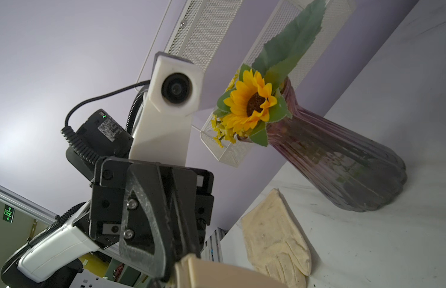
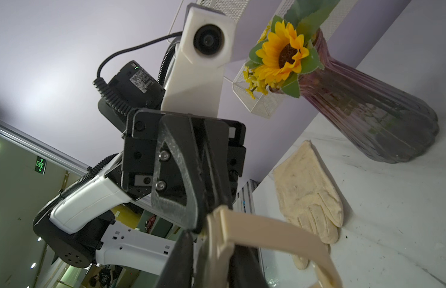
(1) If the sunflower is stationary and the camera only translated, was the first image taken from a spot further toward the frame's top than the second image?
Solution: Yes
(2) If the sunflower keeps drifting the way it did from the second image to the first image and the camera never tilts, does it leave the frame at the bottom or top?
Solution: Bottom
